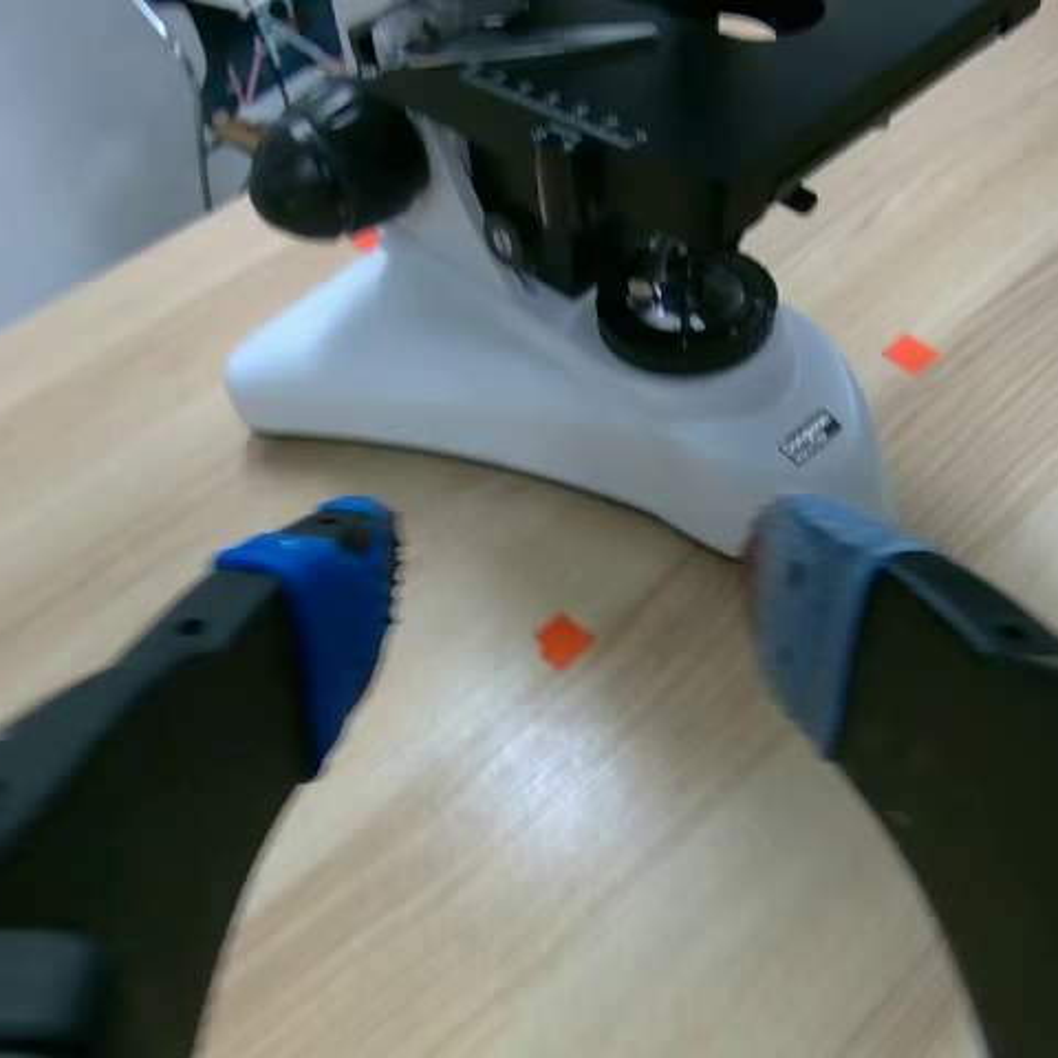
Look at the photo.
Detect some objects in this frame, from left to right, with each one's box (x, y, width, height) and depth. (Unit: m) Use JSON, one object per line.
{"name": "white and black microscope", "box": [227, 0, 811, 555], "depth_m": 0.214}
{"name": "orange square marker", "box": [538, 613, 57, 59], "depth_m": 0.333}
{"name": "orange square marker", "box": [884, 335, 55, 40], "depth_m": 0.396}

